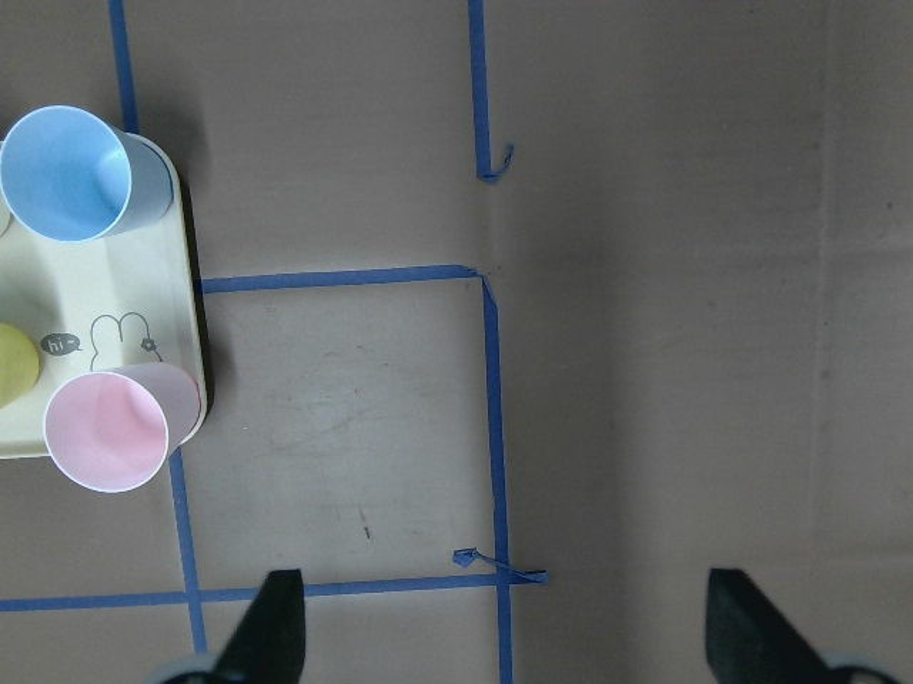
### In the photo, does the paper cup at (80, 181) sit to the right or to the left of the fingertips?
Left

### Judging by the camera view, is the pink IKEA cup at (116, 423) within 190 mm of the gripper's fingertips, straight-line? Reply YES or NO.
NO

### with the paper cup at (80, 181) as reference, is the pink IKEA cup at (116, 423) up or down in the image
Down

